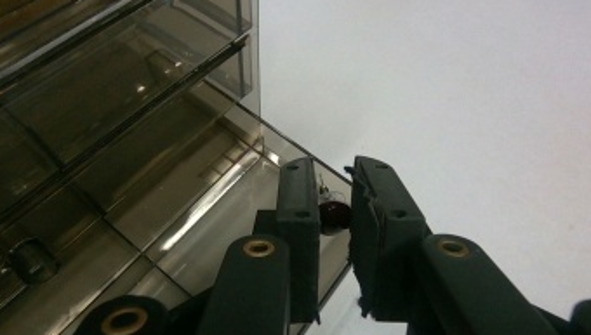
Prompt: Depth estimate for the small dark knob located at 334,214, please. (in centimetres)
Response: 9.5 centimetres

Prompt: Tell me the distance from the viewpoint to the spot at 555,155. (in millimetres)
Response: 210 millimetres

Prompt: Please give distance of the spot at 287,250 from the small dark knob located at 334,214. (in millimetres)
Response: 27 millimetres

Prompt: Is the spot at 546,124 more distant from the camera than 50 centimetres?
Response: no

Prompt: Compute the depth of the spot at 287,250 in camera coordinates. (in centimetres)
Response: 7.1 centimetres

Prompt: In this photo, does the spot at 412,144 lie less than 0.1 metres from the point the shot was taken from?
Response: no

